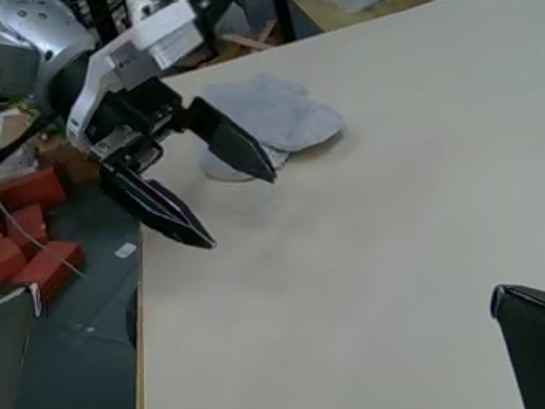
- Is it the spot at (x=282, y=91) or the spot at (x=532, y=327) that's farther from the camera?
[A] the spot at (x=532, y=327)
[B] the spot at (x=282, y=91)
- B
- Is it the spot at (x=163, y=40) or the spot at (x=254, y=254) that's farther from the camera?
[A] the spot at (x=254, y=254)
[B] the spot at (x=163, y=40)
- A
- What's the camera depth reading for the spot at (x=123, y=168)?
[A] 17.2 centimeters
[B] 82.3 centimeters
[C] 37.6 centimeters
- C
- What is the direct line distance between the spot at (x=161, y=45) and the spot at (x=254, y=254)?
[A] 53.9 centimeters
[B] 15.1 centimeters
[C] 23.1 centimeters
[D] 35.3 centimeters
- B
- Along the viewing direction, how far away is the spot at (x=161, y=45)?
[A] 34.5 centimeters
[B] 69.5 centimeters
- A
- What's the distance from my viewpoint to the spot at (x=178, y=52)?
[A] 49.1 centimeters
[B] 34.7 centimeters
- B
